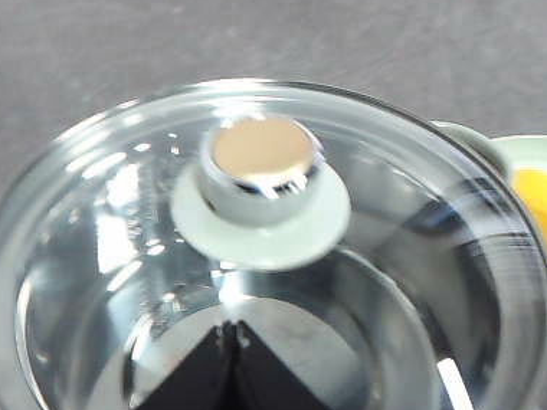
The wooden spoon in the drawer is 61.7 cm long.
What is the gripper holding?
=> Nothing that can be seen
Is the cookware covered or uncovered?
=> It is covered.
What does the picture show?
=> A clear glass lid with a pale green and silver knob is seen from above on a grey surface, with black gripper tips in front and something yellow at the right edge.
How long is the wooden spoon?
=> 61.7 cm
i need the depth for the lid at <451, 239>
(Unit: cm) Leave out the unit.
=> 31.8
